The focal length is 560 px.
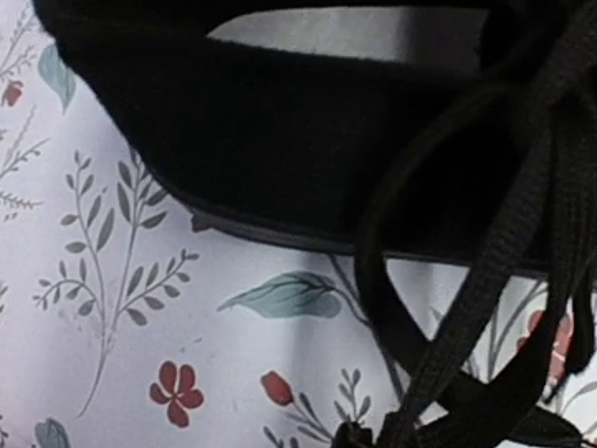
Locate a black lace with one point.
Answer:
(505, 217)

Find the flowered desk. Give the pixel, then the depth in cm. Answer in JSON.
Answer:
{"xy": [17, 266], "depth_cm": 17.5}

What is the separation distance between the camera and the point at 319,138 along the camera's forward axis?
0.100 meters

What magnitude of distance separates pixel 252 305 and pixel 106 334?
4.8 centimetres

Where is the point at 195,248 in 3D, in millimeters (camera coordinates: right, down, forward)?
(-28, 7, 153)

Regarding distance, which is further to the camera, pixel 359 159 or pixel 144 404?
pixel 144 404

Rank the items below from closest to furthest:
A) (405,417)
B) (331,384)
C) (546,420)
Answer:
(405,417) → (546,420) → (331,384)

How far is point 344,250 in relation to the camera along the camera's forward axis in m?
0.126

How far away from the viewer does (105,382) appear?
154 mm

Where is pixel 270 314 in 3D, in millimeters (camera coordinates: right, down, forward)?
(-7, 23, 142)

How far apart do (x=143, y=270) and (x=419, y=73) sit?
0.101 m

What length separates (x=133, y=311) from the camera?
0.511 ft

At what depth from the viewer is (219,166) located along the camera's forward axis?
0.111m

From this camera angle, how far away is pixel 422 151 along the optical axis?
0.090 m

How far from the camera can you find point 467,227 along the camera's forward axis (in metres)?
0.097

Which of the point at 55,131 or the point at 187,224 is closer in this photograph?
the point at 187,224

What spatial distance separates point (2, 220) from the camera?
0.182m

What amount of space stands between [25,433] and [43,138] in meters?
0.099

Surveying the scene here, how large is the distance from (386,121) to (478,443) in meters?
0.061
